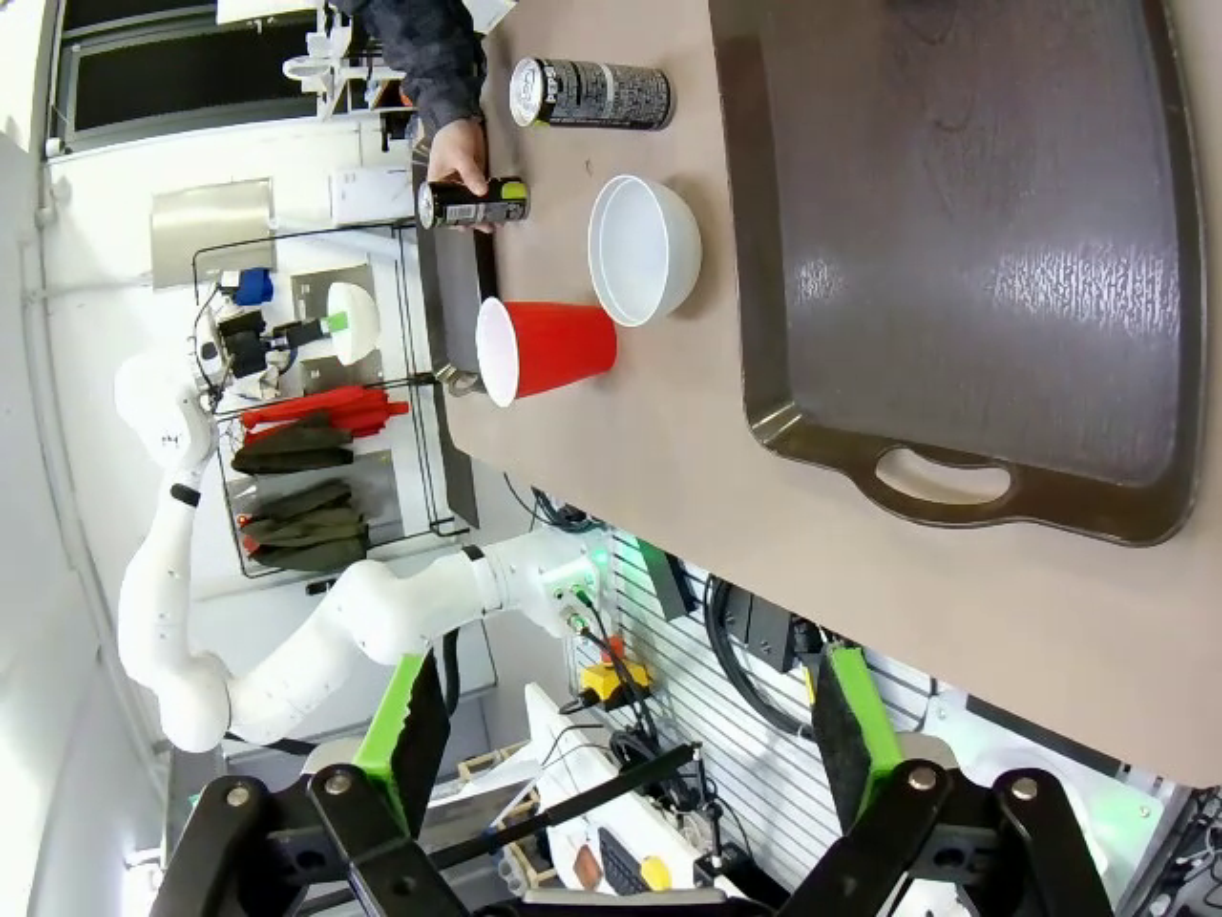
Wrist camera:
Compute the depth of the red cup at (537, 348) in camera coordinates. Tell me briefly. Close to 57.1 cm.
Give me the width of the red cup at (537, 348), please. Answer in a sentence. My estimate is 7.7 cm.
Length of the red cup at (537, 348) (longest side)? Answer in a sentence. That's around 13.0 cm.
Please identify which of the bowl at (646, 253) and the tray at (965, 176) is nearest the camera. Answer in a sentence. The tray is in front.
